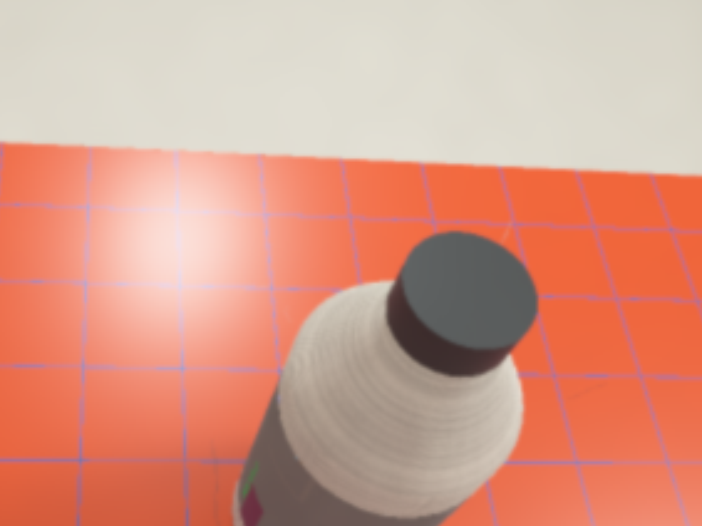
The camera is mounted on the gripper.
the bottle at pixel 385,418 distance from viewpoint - 214 millimetres
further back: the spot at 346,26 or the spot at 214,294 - The spot at 346,26
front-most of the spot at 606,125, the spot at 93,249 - The spot at 93,249
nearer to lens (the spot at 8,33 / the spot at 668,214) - The spot at 668,214
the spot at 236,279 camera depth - 368 millimetres
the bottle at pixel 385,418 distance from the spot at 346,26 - 1363 millimetres
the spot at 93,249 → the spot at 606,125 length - 1277 millimetres
